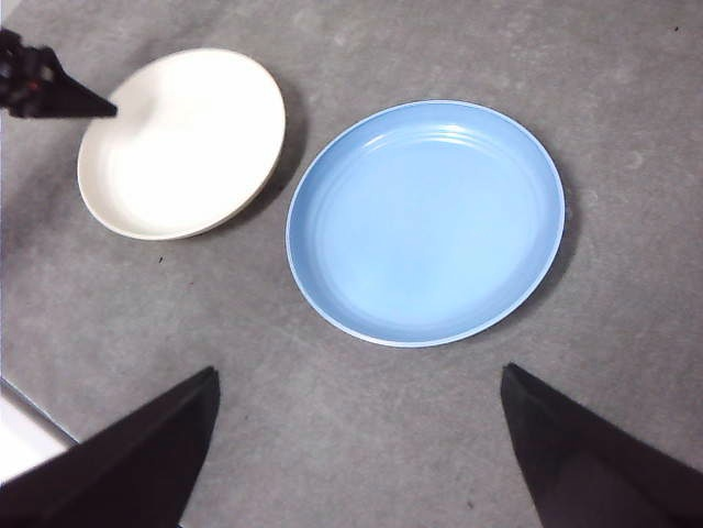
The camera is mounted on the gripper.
The off-center distance of the white plate seen at (189, 149) from the gripper centerline is 0.163 m to the left.
Compared with the jaws, the blue plate seen at (425, 226) is off to the right.
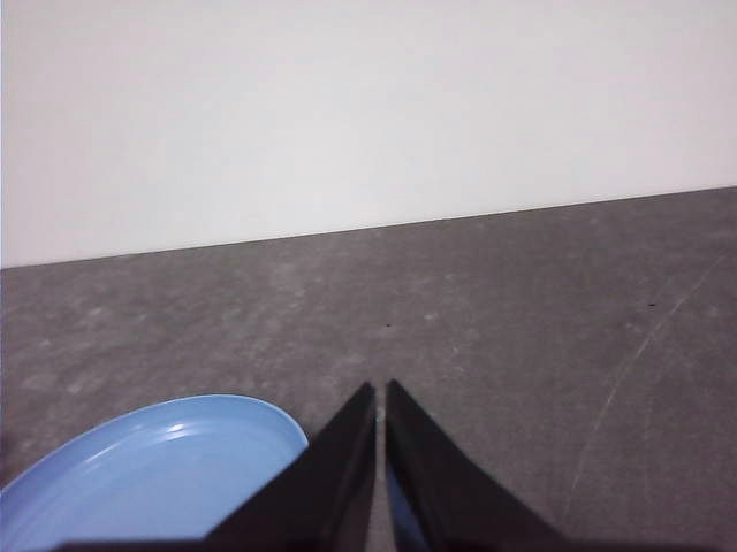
The off-center distance of the blue plate seen at (159, 472) from the gripper centerline is 0.143 m to the left.
